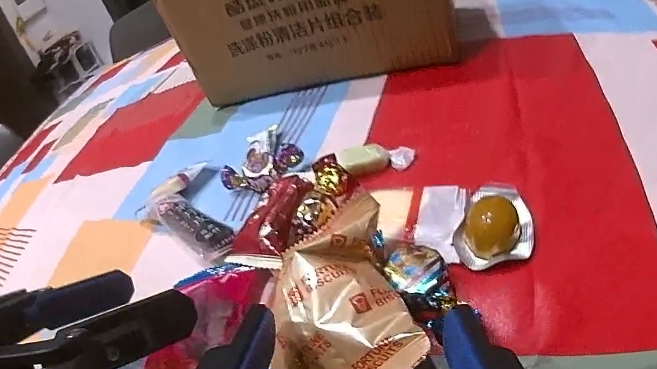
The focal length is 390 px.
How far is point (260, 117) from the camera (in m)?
0.310
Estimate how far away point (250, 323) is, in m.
0.105
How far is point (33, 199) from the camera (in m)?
0.418
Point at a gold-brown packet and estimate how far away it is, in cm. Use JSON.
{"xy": [349, 335], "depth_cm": 11.6}
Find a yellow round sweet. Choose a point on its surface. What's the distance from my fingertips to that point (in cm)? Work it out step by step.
Where the fingertips would meet: at (360, 314), depth ≈ 12.9 cm
Yellow round sweet: at (494, 220), depth ≈ 15.3 cm
Ahead = object depth - fingertip depth = 15.3 - 12.9 = 2.4 cm
Right of the fingertips ≈ 5.5 cm
Down from the fingertips ≈ -3.1 cm
Straight-line distance = sqrt(ahead^2 + right^2 + down^2) = sqrt(2.4^2 + 5.5^2 + (-3.1)^2) = 6.8 cm
